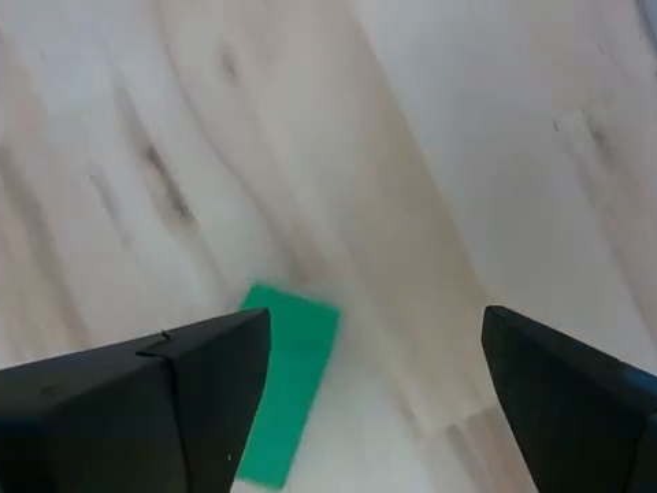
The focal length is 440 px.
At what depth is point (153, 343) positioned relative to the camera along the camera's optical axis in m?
0.077

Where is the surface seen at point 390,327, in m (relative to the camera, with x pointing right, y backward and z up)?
(0.021, -0.147, -0.027)

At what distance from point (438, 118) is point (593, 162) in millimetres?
53

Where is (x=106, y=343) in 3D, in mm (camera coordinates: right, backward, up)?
(-76, -151, -33)

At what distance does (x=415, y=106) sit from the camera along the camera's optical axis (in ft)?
0.476

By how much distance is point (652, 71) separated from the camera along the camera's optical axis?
14.1 centimetres

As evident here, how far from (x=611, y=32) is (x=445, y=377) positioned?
12.5 centimetres

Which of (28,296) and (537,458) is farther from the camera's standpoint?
(28,296)

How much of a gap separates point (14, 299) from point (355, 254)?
0.117 meters

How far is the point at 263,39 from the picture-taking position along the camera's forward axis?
0.147m

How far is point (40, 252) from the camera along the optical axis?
0.496 feet

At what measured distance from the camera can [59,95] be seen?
150 mm

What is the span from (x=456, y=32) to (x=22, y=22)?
0.475 feet

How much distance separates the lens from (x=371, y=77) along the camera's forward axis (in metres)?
0.145

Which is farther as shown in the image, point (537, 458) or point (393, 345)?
point (393, 345)

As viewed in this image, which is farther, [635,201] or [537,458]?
[635,201]

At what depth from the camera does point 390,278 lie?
146mm
